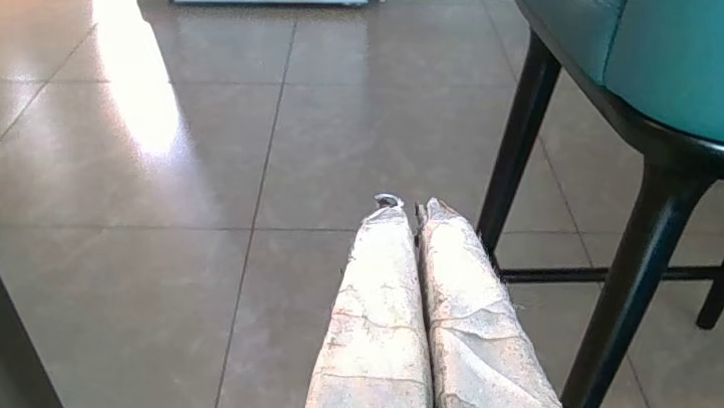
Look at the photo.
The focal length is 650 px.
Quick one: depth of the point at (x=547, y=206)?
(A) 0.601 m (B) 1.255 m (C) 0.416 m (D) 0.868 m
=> B
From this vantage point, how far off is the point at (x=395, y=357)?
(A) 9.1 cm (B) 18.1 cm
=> A
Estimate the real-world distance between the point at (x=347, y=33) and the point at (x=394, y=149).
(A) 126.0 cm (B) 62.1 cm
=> B
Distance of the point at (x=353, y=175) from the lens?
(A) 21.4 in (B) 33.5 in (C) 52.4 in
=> C
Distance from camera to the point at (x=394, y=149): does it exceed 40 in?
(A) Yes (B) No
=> A
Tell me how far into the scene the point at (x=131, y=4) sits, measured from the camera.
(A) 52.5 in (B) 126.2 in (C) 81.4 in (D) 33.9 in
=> C
